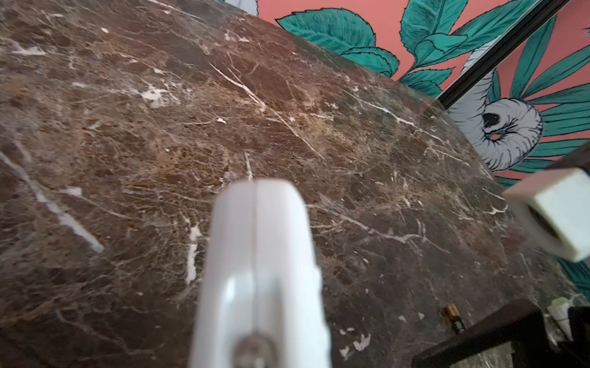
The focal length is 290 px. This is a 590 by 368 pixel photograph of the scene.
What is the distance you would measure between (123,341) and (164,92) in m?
0.198

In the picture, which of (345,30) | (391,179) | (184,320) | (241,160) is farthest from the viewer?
(345,30)

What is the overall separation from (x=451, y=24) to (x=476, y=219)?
1.400 feet

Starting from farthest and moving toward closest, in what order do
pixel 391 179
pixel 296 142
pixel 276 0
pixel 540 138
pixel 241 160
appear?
pixel 540 138
pixel 276 0
pixel 391 179
pixel 296 142
pixel 241 160

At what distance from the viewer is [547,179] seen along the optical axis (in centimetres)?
12.8

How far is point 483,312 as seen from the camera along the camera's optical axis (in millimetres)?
352

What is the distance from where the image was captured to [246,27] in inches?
17.00

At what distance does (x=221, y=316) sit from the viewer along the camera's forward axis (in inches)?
2.54

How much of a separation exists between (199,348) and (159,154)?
19.3 cm

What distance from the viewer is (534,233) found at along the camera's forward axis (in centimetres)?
14.0

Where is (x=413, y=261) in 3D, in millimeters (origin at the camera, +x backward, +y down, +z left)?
(-333, 78, -128)

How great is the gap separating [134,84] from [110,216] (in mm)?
126

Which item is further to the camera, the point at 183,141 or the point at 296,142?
the point at 296,142

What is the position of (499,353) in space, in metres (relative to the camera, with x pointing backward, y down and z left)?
(-0.326, 0.164, -0.212)

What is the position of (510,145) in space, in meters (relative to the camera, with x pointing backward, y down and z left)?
(-0.716, -0.088, -0.508)

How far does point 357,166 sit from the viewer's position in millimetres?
379

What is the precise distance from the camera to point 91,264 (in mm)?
165

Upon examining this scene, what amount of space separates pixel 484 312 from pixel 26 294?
41.5 centimetres

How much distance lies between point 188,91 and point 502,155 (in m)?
0.750

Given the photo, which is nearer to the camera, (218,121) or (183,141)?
(183,141)

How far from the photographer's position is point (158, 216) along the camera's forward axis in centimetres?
20.1

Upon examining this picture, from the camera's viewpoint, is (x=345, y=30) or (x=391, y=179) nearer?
(x=391, y=179)

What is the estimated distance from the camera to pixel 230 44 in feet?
1.242
